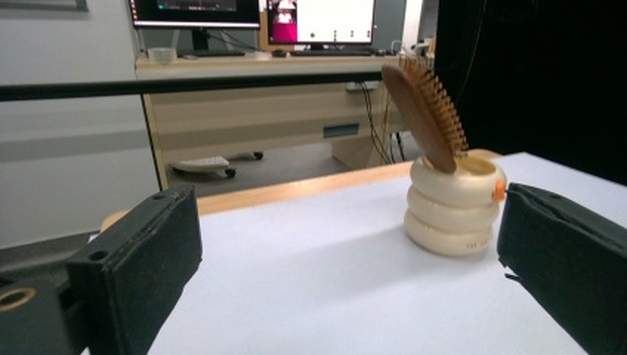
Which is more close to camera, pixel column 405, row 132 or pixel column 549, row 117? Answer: pixel column 549, row 117
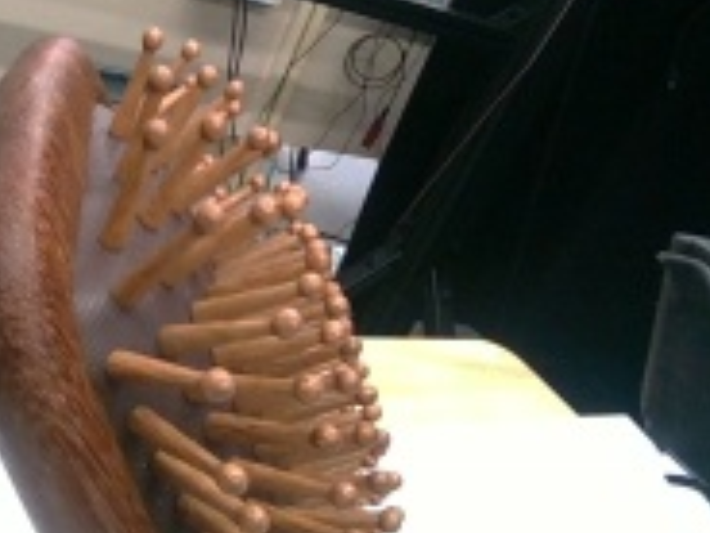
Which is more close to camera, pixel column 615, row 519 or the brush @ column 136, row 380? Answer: the brush @ column 136, row 380
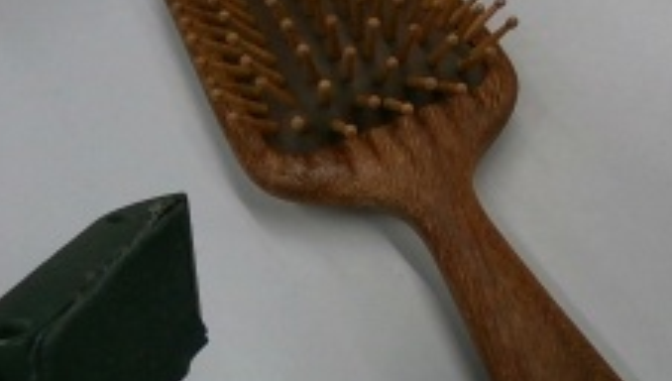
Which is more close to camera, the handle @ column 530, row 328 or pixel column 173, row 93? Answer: the handle @ column 530, row 328
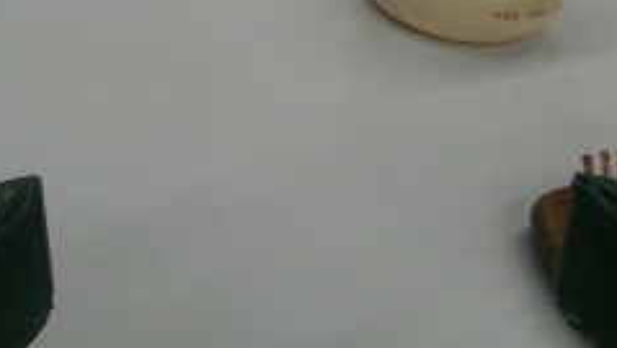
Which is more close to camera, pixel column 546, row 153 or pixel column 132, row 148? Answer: pixel column 132, row 148
